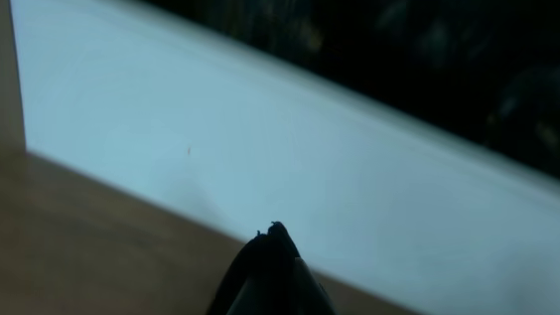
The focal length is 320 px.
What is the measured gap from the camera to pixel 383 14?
56.4cm

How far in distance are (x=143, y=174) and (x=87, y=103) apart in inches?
6.77

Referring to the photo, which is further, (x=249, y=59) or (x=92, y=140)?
(x=92, y=140)

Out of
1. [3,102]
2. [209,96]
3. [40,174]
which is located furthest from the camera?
[40,174]

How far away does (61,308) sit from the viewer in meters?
0.486

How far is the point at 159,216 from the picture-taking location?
0.694 meters

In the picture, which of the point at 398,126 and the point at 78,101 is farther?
the point at 78,101

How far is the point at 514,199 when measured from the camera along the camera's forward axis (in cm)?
55.0

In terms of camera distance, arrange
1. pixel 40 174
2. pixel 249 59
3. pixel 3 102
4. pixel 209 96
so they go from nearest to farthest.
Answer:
pixel 249 59
pixel 209 96
pixel 3 102
pixel 40 174

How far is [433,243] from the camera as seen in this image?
2.033ft

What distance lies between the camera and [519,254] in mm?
598

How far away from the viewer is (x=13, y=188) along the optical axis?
0.623 metres

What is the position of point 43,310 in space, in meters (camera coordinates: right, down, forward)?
(-0.354, 0.228, 0.476)

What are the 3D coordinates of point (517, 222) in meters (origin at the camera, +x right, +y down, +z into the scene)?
(0.426, 0.115, 0.568)

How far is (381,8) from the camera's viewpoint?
1.842 feet

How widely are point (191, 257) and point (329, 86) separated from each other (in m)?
0.421

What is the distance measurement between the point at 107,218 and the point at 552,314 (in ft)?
3.048

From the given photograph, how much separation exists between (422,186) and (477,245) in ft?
0.567

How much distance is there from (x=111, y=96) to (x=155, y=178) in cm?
18.1

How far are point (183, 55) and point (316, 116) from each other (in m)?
0.247

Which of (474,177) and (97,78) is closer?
(474,177)

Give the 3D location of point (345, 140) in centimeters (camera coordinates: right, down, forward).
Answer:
(11.2, -2.9, 55.7)

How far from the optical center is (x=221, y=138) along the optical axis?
599 millimetres
